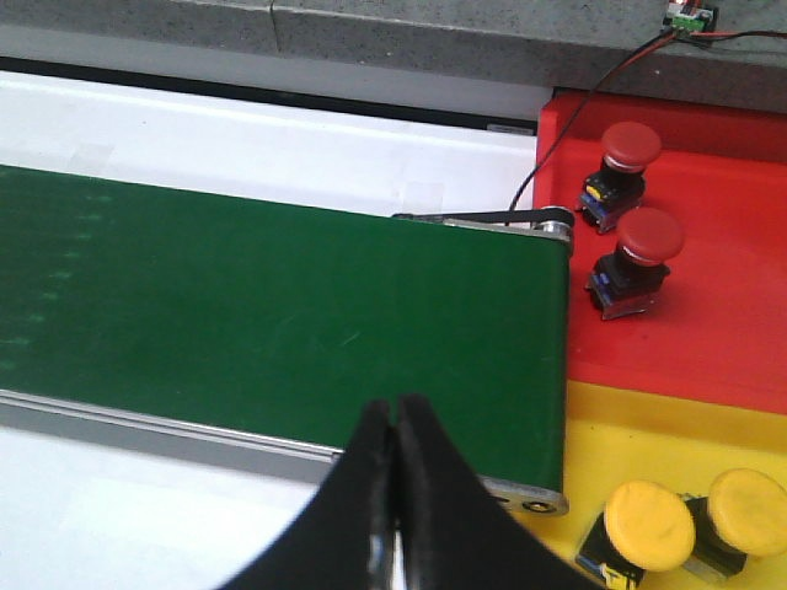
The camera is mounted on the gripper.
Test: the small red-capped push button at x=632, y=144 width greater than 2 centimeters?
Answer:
Yes.
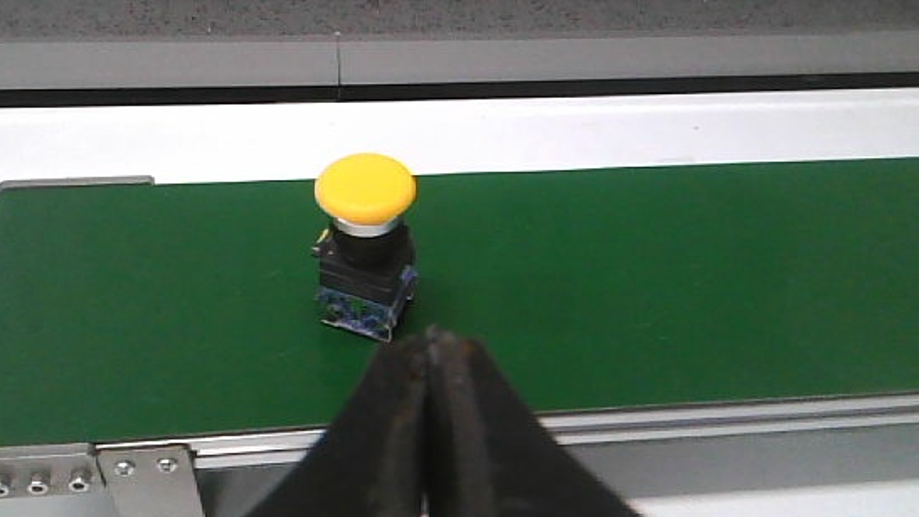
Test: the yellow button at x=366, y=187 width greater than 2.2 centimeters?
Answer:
Yes.
